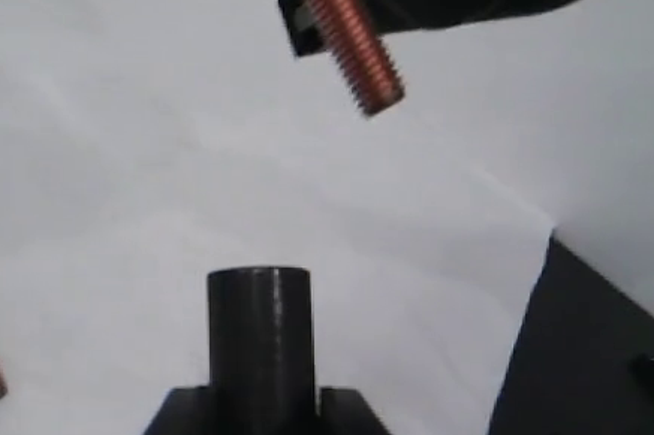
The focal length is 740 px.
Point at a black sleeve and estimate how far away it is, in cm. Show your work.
Pixel: (259, 347)
Edges: (210, 376), (313, 374)
Size in pixels = sqrt((313 - 210)^2 + (376 - 374)^2) = 103 px
True size: about 1.7 cm
Depth = focal length * true size / size in pixels = 740 * 1.7 / 103 = 12.2 cm
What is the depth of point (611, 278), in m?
0.762
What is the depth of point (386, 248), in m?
0.601
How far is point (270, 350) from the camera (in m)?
0.119
